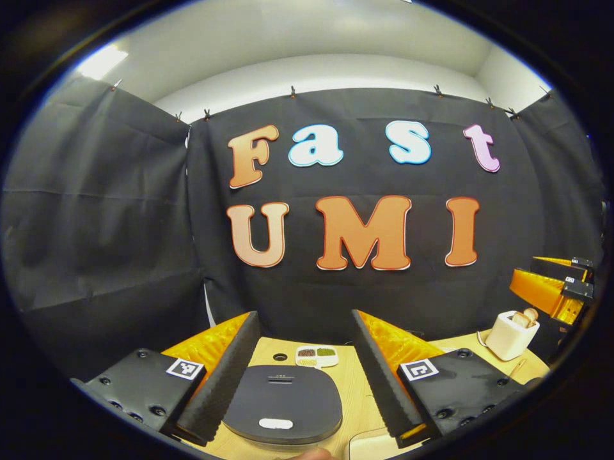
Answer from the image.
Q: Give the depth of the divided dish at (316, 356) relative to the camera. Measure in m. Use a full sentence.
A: In this image, the depth of the divided dish at (316, 356) is roughly 0.643 m.
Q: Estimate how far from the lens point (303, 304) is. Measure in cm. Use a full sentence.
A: Point (303, 304) lies at roughly 84.1 cm from the camera.
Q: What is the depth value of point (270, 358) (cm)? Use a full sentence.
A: Looking through the camera, point (270, 358) is about 66.8 cm away.
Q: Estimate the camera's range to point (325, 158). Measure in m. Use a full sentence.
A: The z-distance from the camera to point (325, 158) is 0.805 m.
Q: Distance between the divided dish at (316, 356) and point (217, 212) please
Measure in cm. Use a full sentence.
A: The distance separating the divided dish at (316, 356) and point (217, 212) is roughly 93.3 cm.
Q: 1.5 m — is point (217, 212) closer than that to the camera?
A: yes
